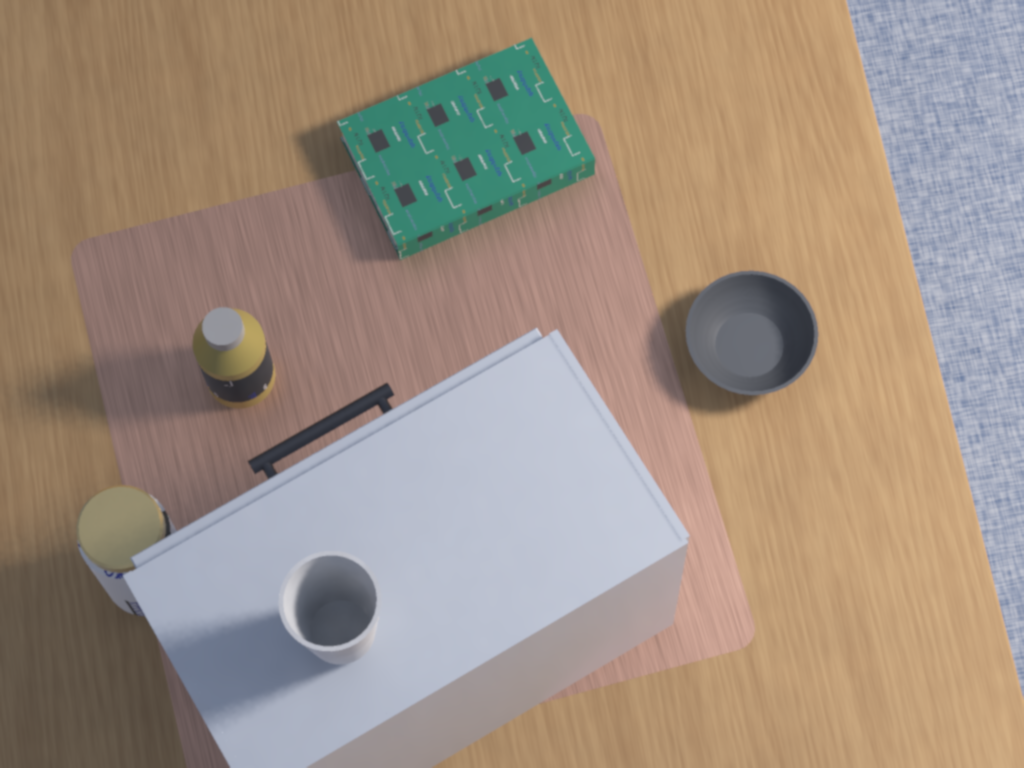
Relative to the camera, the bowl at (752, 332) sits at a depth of 1.96 meters.
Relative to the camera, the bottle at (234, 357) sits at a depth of 1.87 meters.
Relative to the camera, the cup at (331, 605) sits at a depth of 1.65 meters.
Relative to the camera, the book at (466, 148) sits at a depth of 1.98 meters.
